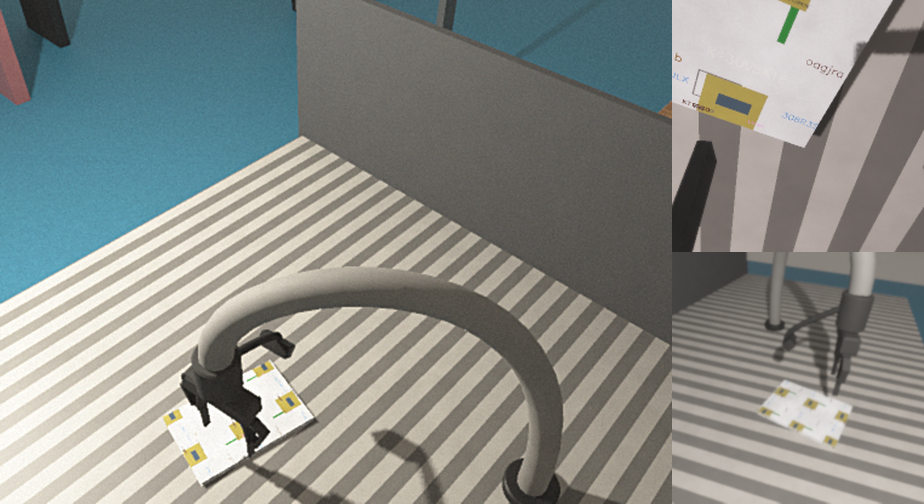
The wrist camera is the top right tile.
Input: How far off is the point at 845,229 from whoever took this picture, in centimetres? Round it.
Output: The camera is separated from the point at 845,229 by 32cm.
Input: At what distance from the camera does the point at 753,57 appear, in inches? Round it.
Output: The point at 753,57 sits 8in from the camera.
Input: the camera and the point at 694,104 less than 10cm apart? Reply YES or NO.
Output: NO
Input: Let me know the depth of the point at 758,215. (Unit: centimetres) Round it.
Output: The camera sees the point at 758,215 at a depth of 32cm.
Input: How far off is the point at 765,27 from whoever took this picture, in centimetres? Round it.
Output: The camera sees the point at 765,27 at a depth of 19cm.
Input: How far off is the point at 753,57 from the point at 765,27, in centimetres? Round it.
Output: The segment joining the point at 765,27 and the point at 753,57 has a length of 2cm.
